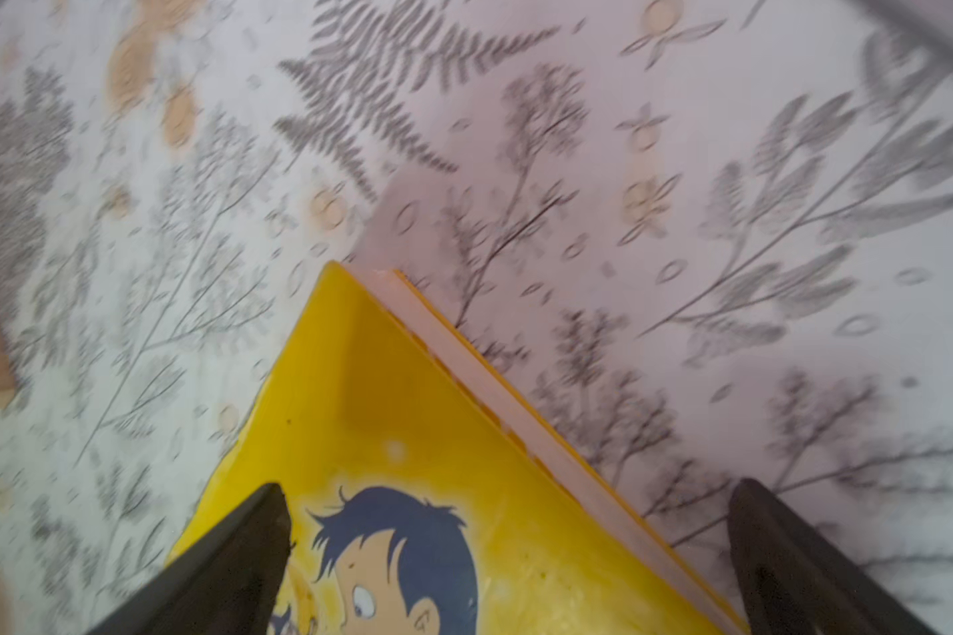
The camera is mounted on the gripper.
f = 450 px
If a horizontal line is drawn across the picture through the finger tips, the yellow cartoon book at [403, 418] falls above it.
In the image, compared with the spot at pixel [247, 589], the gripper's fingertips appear higher.
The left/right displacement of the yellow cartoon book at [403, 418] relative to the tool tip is 24 mm to the left.
